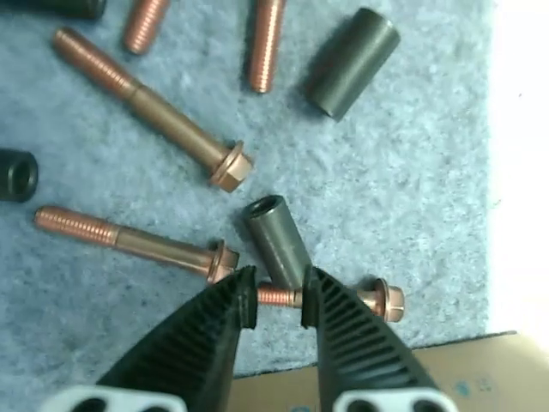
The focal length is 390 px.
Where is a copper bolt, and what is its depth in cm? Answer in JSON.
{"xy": [216, 263], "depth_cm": 14.5}
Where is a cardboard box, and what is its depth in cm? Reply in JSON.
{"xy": [494, 373], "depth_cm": 16.4}
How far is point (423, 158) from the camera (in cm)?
15.5
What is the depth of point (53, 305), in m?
0.157
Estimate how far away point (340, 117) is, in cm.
13.4
